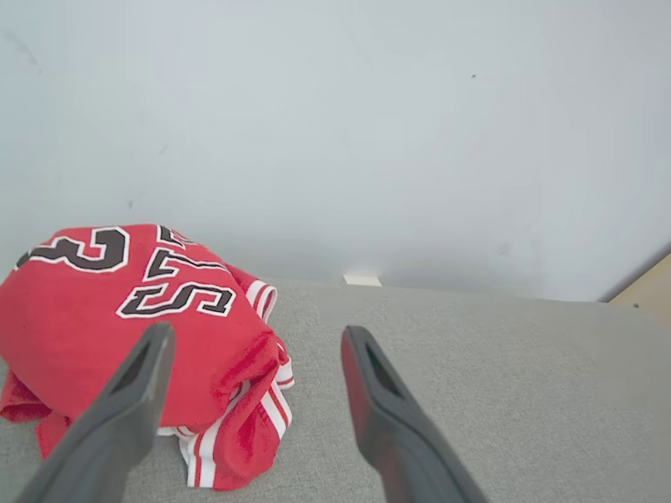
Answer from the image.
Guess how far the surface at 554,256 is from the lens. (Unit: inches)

approximately 38.3 inches

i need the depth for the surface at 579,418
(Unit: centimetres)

approximately 43.7 centimetres

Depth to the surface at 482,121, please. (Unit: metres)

approximately 0.666 metres

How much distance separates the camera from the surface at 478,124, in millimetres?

approximately 668 millimetres

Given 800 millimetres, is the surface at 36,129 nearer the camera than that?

yes

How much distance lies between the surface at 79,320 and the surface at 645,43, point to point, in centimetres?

approximately 78.2 centimetres

